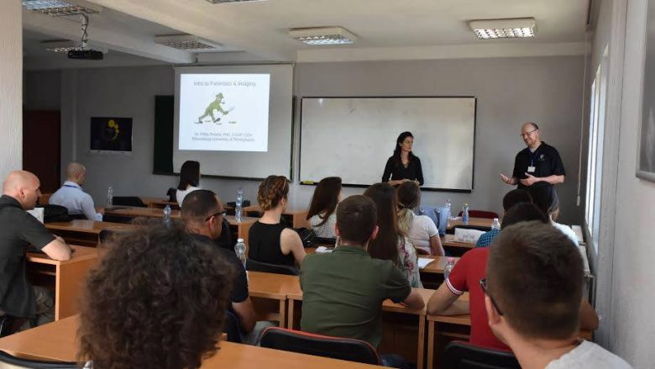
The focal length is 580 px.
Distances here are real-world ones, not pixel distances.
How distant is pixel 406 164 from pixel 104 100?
5.66 metres

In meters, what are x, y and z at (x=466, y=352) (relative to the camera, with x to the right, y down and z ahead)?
(0.48, 0.58, 2.02)

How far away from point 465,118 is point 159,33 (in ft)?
14.0

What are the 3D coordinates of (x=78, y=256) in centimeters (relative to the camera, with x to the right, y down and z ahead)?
(-163, 47, 383)

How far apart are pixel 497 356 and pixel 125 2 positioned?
487 centimetres

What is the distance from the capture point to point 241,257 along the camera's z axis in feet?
11.2

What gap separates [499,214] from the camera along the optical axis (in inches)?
302

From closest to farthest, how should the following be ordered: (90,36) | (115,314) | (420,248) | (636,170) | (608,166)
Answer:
(115,314), (636,170), (608,166), (420,248), (90,36)

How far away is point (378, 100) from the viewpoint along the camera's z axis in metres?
8.29

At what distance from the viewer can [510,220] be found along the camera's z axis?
8.49ft

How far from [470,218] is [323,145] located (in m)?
2.63

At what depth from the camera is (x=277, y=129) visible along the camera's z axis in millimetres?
8859

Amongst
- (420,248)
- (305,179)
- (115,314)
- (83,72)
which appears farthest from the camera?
(83,72)

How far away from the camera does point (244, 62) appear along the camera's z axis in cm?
904

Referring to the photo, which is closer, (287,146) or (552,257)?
(552,257)

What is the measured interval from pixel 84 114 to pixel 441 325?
8.92 meters

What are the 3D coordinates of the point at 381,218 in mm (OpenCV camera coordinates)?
(305, 189, 3293)

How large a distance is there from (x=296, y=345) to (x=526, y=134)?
199 inches

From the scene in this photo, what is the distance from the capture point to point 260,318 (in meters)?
3.35

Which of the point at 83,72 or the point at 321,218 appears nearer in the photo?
the point at 321,218

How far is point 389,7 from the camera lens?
5965mm

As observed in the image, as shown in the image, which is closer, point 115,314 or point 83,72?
point 115,314

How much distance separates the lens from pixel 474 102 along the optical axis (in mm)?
7781
